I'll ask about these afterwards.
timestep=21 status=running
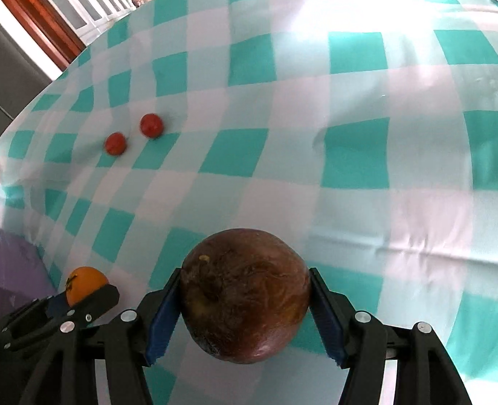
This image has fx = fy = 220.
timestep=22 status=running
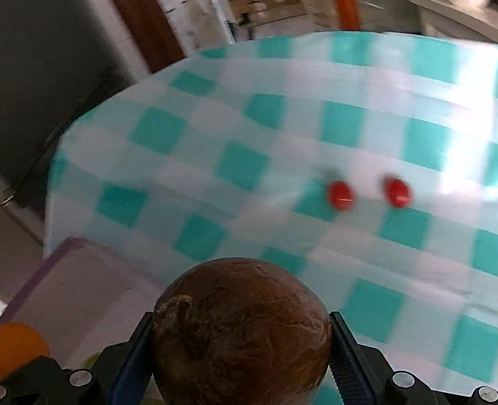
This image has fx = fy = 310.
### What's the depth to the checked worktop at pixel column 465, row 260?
263 millimetres

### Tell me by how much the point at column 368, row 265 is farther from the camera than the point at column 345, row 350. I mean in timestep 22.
215 millimetres

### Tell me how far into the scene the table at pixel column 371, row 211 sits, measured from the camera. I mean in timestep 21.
134 millimetres

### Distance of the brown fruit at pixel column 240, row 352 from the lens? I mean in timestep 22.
74 millimetres

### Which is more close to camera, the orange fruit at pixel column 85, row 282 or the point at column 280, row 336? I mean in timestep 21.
The point at column 280, row 336

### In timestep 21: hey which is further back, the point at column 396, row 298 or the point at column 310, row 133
The point at column 310, row 133

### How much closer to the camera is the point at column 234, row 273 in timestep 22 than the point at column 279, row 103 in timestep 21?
110 millimetres

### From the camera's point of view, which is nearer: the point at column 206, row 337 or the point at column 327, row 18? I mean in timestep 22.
The point at column 206, row 337

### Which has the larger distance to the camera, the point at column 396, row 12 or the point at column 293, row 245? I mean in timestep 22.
The point at column 396, row 12

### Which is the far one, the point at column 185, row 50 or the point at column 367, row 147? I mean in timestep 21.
The point at column 185, row 50

